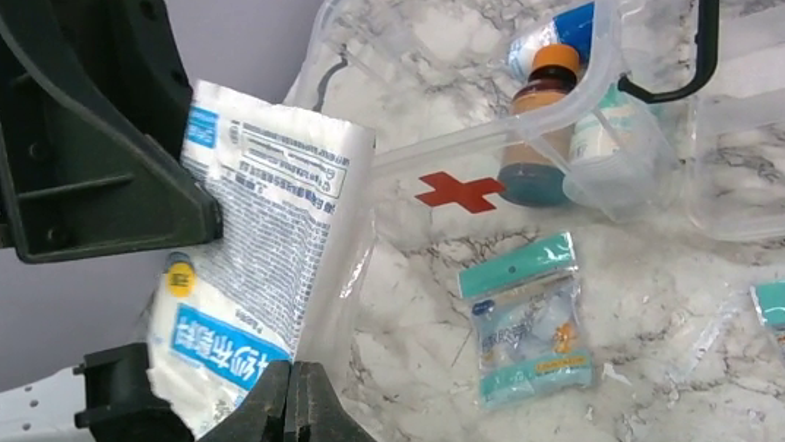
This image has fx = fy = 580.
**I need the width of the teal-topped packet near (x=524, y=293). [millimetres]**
Approximately 63 millimetres.

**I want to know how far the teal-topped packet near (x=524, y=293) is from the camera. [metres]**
Approximately 0.358 metres.

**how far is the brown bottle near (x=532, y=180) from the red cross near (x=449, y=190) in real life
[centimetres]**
Approximately 4.8 centimetres.

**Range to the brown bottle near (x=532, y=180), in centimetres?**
Approximately 32.9 centimetres.

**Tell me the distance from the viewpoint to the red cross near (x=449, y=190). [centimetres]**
Approximately 35.1 centimetres.

